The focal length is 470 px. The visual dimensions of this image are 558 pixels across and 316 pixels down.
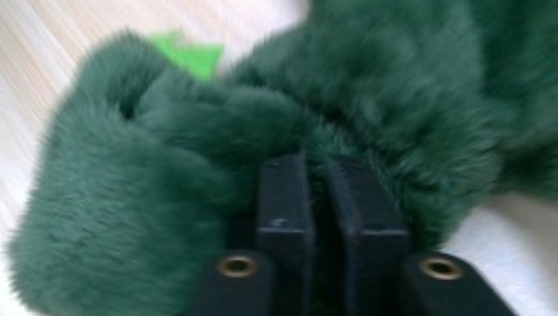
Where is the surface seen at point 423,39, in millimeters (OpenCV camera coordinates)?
(32, -26, 105)

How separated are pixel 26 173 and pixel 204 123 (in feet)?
0.279

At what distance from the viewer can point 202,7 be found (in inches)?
6.50

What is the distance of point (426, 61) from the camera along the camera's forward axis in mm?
104

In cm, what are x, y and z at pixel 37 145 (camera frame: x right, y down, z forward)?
(-7.8, -0.4, 14.8)

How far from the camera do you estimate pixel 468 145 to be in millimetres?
85

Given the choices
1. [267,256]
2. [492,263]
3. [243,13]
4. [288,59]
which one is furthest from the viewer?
[243,13]

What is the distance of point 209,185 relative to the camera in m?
0.088

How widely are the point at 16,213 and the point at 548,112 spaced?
0.145 m

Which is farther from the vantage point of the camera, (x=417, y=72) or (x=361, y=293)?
(x=417, y=72)

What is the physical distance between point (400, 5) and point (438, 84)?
0.028 metres

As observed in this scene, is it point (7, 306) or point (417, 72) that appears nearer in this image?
point (417, 72)

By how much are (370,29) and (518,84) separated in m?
0.034

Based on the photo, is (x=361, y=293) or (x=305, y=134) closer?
(x=361, y=293)

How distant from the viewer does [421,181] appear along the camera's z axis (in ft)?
0.289

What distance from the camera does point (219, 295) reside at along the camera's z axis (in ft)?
0.203

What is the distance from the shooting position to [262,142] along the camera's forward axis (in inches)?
3.60

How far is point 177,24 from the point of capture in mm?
163

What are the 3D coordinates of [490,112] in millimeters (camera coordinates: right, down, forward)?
(39, -8, 88)

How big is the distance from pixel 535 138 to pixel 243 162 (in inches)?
2.44

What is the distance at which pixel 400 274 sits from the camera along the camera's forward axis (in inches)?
2.75

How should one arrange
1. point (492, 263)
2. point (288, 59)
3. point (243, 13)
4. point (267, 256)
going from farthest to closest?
point (243, 13) > point (492, 263) > point (288, 59) > point (267, 256)
